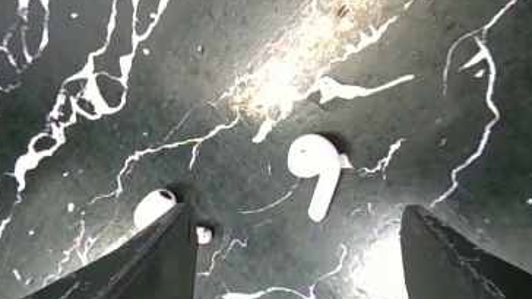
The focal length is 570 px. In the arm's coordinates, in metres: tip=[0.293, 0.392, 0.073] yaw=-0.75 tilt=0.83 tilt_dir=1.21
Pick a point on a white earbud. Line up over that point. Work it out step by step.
White earbud: at (313, 155)
Going straight down, the gripper lands at: (361, 174)
Offset right in the picture ≈ -0.015 m
Offset up in the picture ≈ 0.008 m
Picture right, in the arm's axes = (cos(yaw), sin(yaw)) = (cos(-0.75), sin(-0.75)) = (0.732, -0.682)
Picture up, in the arm's axes = (-sin(yaw), cos(yaw)) = (0.682, 0.732)
Move = offset right · picture right + offset up · picture up = -0.015 · (0.732, -0.682) + 0.008 · (0.682, 0.732) = (-0.006, 0.016) m
New position = tip + move = (0.293, 0.392) + (-0.006, 0.016) = (0.287, 0.408) m
Distance to move = √((-0.006)² + 0.016²) = 0.017 m
Lined up already (within 0.02 m)? 0.017 < 0.02, so yes
